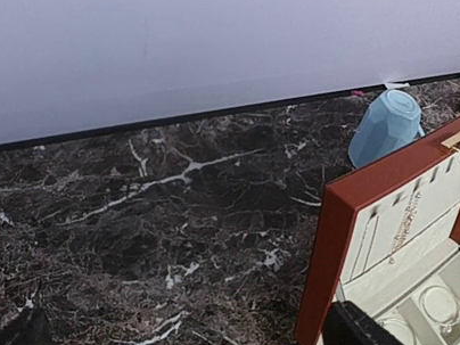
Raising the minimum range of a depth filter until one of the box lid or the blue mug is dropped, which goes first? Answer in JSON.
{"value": "the box lid"}
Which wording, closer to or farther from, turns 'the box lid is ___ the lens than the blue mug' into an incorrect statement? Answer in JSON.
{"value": "farther from"}
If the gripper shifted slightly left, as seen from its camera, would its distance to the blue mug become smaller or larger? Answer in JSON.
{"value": "larger"}
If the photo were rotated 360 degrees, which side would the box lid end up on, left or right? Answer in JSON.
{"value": "right"}
